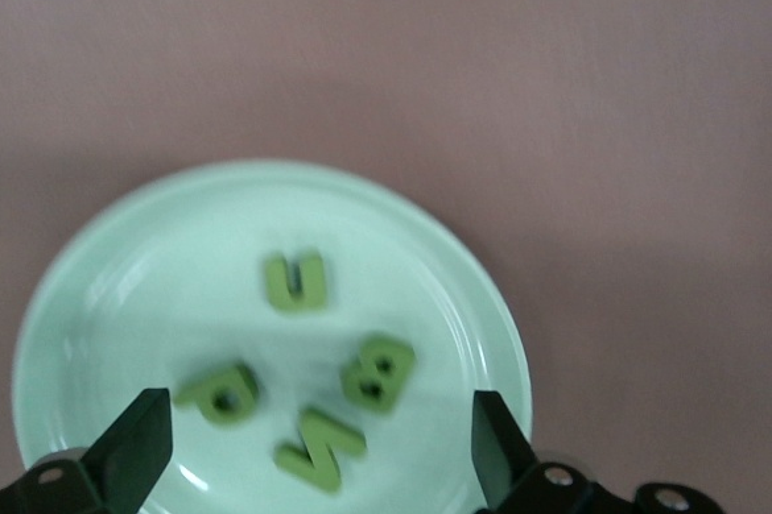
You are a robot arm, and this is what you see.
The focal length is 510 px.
In your own frame, how far and which ways do you need to move to touch the green plate at pixel (x=155, y=298)? Report lengths in inches. Count left and down and forward as positive.
Answer: [2.8, -1.1, 1.8]
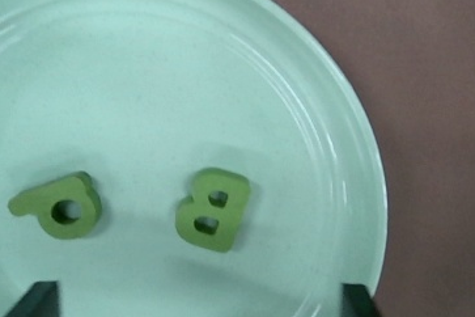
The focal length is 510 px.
In your own frame, how far and which ways do you need to move to touch the small green letter at pixel (x=208, y=216)? Report lengths in inches. Use signs: + is left and down and forward.
Answer: [-0.1, -0.9, 1.3]
